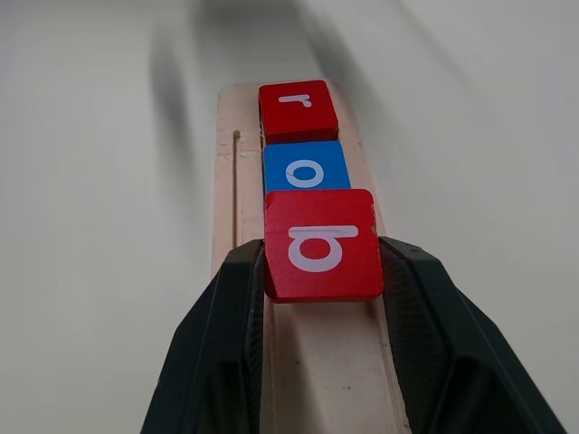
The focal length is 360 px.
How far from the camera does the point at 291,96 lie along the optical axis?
154mm

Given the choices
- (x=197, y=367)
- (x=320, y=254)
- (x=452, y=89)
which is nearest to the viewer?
(x=197, y=367)

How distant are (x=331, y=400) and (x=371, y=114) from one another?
5.17 inches

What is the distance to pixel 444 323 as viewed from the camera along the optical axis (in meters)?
0.064

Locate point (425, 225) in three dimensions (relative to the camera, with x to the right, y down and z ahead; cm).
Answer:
(5.6, 0.4, 14.2)

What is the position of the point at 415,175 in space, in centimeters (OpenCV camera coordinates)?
(5.7, -1.8, 15.5)

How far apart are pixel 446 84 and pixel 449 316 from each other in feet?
0.539

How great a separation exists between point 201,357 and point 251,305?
0.013 meters

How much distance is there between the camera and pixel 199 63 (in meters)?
0.199

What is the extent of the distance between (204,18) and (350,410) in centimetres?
22.8

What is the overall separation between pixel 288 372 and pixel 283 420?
1.2 centimetres

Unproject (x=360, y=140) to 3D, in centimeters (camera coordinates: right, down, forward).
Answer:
(3.5, -3.5, 16.4)

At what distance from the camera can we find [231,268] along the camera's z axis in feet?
0.261

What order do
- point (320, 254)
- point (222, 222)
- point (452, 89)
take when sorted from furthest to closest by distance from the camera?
point (452, 89), point (222, 222), point (320, 254)

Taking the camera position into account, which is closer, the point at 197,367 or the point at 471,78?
the point at 197,367

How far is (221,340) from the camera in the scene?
0.207 feet

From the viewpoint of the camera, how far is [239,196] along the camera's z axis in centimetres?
14.0

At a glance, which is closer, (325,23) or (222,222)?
(222,222)

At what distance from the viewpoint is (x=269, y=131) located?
141 millimetres

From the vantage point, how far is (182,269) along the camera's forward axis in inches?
5.31

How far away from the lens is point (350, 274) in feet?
0.304

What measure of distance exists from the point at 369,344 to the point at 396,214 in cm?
5.9
